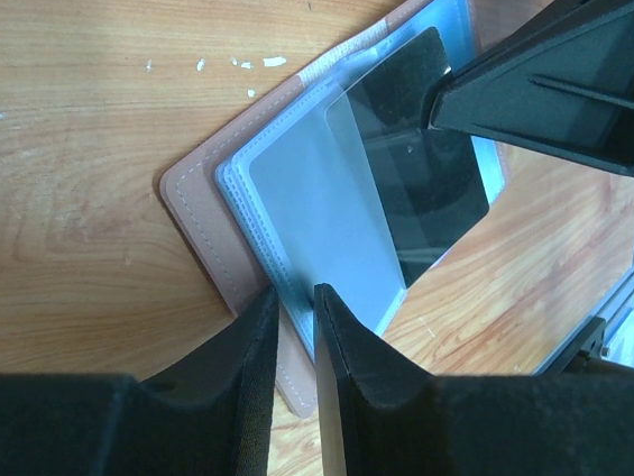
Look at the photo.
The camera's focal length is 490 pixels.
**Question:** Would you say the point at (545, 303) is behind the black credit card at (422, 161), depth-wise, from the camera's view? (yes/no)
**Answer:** yes

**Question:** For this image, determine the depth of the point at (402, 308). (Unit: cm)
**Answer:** 21.9

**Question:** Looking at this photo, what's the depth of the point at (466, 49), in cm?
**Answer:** 21.6

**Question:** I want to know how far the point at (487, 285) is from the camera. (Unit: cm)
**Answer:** 28.6

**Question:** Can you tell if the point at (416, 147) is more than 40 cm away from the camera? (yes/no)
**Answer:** no

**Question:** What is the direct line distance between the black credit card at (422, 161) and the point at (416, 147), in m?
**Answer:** 0.007

